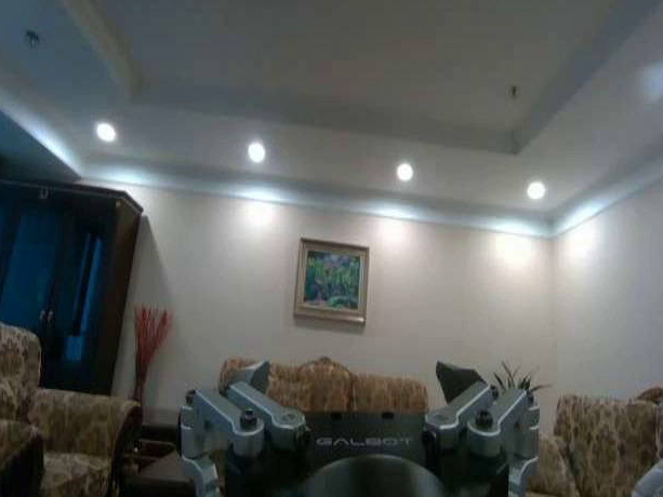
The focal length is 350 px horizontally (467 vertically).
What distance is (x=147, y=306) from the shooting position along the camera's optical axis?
3.786 metres

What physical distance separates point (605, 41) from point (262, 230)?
3.223 meters

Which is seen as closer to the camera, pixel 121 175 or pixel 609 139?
pixel 609 139

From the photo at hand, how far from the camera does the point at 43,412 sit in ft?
7.143

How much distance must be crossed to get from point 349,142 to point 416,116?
0.640 metres

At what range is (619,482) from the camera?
2028 mm

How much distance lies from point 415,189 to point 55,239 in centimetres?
379.2

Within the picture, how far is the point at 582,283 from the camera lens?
3.592 meters

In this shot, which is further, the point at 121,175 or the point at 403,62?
the point at 121,175

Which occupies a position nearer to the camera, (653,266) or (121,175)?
(653,266)

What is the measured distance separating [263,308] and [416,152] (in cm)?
202.1

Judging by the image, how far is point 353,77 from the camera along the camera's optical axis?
281.6 cm

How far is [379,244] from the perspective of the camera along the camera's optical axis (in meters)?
4.055

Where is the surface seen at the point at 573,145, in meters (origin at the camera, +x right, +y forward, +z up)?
(2.129, 3.046, 0.680)

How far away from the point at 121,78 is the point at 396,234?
2916 mm

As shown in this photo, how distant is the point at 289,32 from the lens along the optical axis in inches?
98.83

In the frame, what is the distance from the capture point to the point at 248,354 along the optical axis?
3.615 m

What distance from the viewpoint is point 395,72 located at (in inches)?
107.80

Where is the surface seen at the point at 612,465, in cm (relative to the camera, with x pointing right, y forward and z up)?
(171.6, 208.7, -99.3)

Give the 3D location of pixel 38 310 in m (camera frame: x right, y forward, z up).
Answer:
(-2.831, 3.386, -0.452)

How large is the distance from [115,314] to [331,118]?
8.758ft
